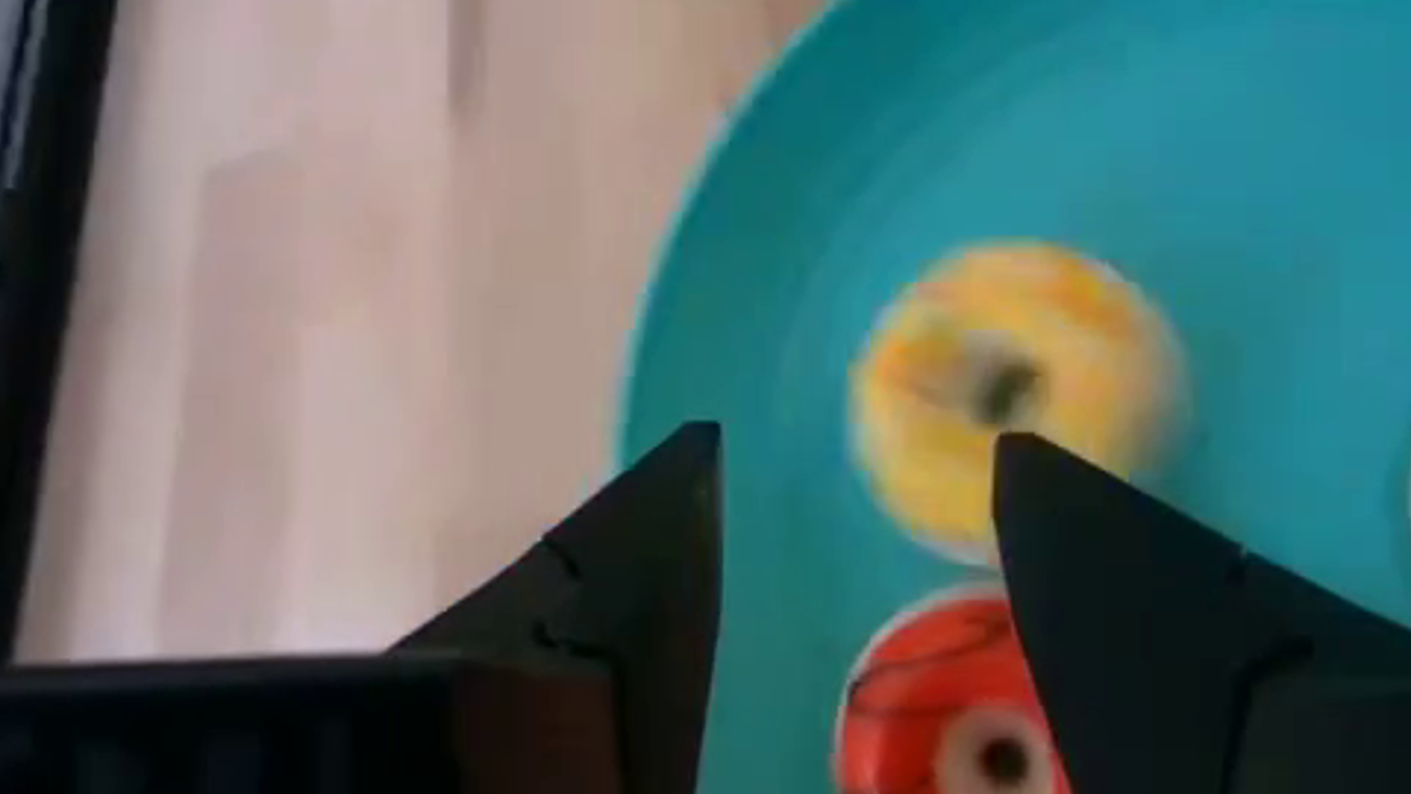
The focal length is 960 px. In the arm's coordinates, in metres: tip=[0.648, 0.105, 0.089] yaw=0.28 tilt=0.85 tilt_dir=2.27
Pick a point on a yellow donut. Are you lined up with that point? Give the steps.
Yellow donut: pixel (1012, 389)
Spot straight below the gripper: (970, 528)
Gap right in the picture ≈ 0.008 m
Gap up in the picture ≈ 0.021 m
Picture right, in the arm's axes = (cos(yaw), sin(yaw)) = (cos(0.28), sin(0.28)) = (0.961, 0.276)
Picture up, in the arm's axes = (-sin(yaw), cos(yaw)) = (-0.276, 0.961)
Move = gap right · picture right + gap up · picture up = 0.008 · (0.961, 0.276) + 0.021 · (-0.276, 0.961) = (0.002, 0.022) m
Goal = tip + move = (0.648, 0.105) + (0.002, 0.022) = (0.650, 0.127) m
Distance to move = √(0.002² + 0.022²) = 0.022 m
Lined up (within 0.02 m)? 0.022 ≥ 0.02, so no
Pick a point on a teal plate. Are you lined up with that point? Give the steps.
Teal plate: pixel (806, 207)
Spot straight below the gripper: (970, 528)
Gap right in the picture ≈ -0.026 m
Gap up in the picture ≈ 0.062 m
Picture right, in the arm's axes = (cos(yaw), sin(yaw)) = (cos(0.28), sin(0.28)) = (0.961, 0.276)
Picture up, in the arm's axes = (-sin(yaw), cos(yaw)) = (-0.276, 0.961)
Move = gap right · picture right + gap up · picture up = -0.026 · (0.961, 0.276) + 0.062 · (-0.276, 0.961) = (-0.042, 0.052) m
Goal = tip + move = (0.648, 0.105) + (-0.042, 0.052) = (0.606, 0.157) m
Distance to move = √((-0.042)² + 0.052²) = 0.067 m
Lined up (within 0.02 m)? 0.067 ≥ 0.02, so no
